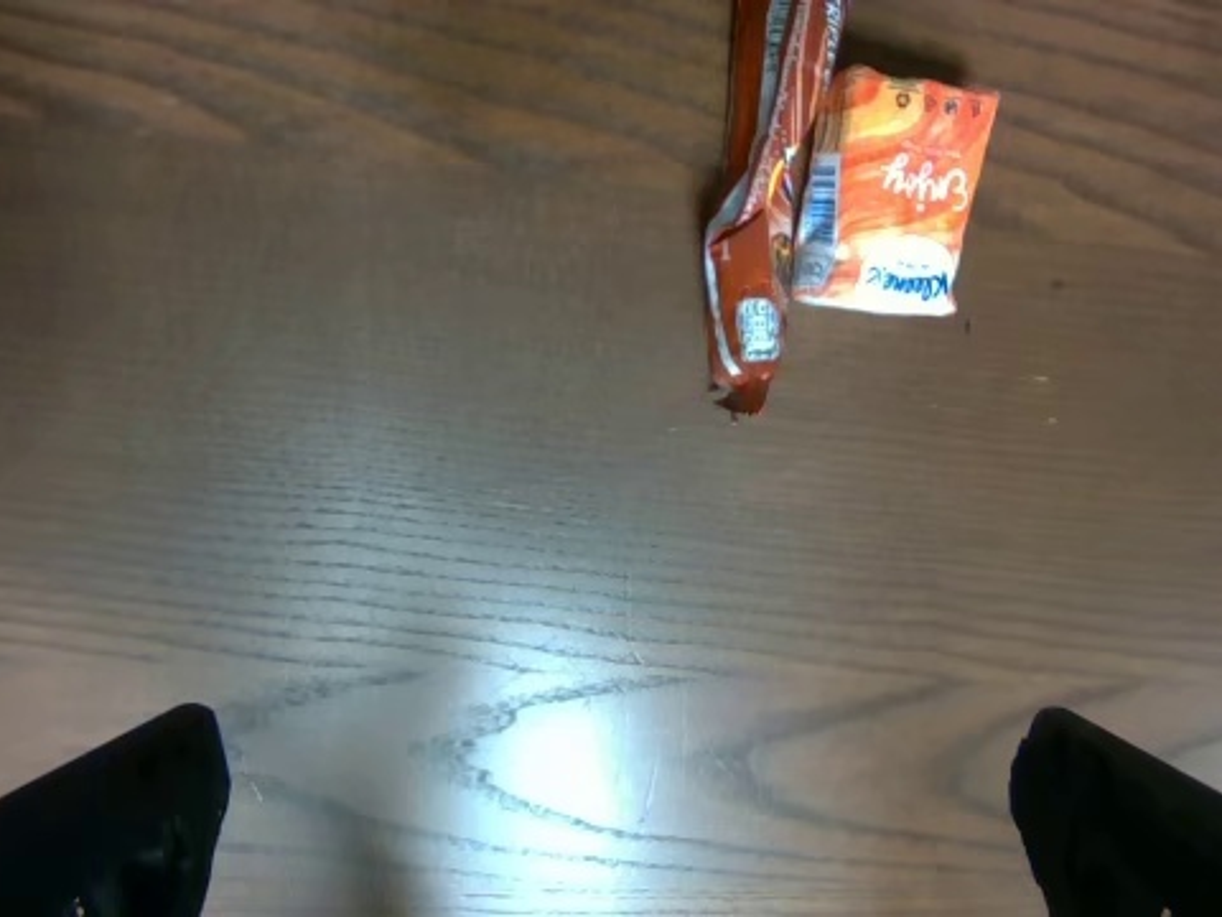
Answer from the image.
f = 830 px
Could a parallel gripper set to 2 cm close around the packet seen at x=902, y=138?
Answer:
Nope.
